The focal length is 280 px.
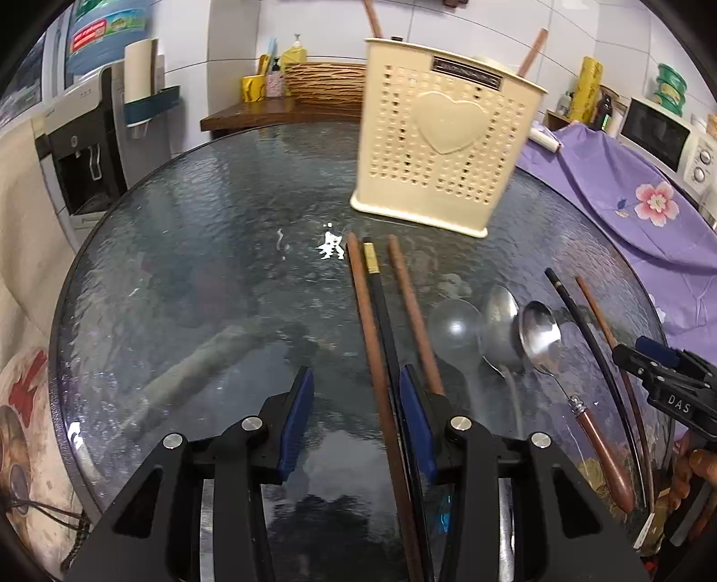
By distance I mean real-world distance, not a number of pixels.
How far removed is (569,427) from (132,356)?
274mm

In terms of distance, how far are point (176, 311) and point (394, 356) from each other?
138 millimetres

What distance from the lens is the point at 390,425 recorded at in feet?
0.397

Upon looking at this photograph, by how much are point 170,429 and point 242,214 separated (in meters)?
0.189

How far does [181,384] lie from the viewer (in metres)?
0.119

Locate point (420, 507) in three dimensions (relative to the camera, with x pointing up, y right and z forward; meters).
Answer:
(-0.091, 0.027, 0.093)

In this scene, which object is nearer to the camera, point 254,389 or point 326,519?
point 326,519

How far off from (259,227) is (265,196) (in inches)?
2.30

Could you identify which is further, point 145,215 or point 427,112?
point 145,215

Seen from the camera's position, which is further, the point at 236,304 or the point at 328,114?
the point at 328,114

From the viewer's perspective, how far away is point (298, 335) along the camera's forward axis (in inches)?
5.93

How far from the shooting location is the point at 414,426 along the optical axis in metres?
0.086

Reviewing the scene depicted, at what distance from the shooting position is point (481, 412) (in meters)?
0.128

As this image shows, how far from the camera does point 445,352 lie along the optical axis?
148mm

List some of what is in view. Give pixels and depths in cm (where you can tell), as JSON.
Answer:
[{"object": "brown chopstick", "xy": [368, 323], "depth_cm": 15.8}, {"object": "water dispenser", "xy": [85, 148]}, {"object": "round glass table", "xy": [201, 268]}, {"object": "black gold-tipped chopstick", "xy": [381, 305], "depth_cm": 16.8}, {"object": "cream perforated utensil holder", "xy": [443, 148], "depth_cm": 18.4}]

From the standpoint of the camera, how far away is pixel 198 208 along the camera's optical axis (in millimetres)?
230

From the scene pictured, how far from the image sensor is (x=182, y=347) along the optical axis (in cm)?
13.4

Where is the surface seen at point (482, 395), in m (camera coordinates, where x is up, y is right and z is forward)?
(-0.052, 0.069, 0.136)
